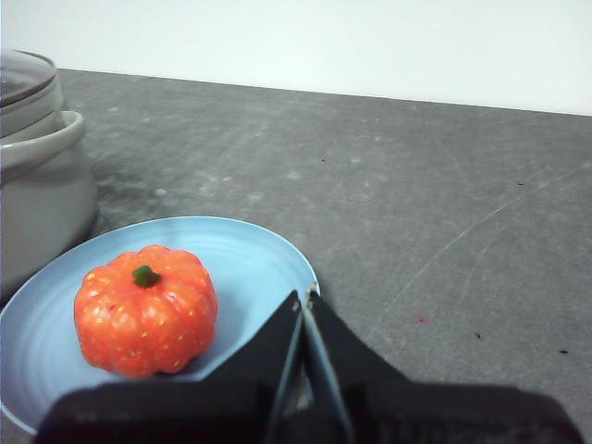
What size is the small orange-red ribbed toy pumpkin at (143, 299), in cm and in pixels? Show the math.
Actual size ≈ 7.4 cm
Opposite edges: (133, 251), (159, 372)
Size in the image = √((159 - 133)² + (372 - 251)²) = 124 px
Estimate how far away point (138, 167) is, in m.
0.489
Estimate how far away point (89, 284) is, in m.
0.237
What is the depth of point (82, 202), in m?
0.327
